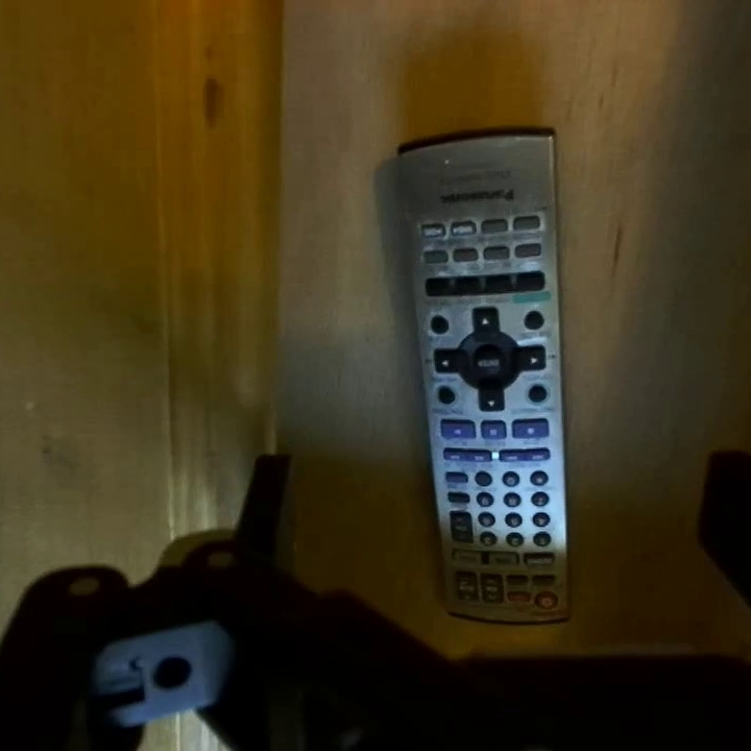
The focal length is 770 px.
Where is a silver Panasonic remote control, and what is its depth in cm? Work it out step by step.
Pixel: (495, 416)
Opposite edges: (421, 381), (562, 376)
Apparent span = √((562 − 421)² + (381 − 376)²) = 141 px
Actual span ≈ 4.9 cm
Depth = focal length × actual span / apparent span = 770 × 4.9 / 141 = 26.8 cm
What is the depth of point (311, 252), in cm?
29.5
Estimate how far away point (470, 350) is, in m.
0.268
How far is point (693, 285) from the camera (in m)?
0.266
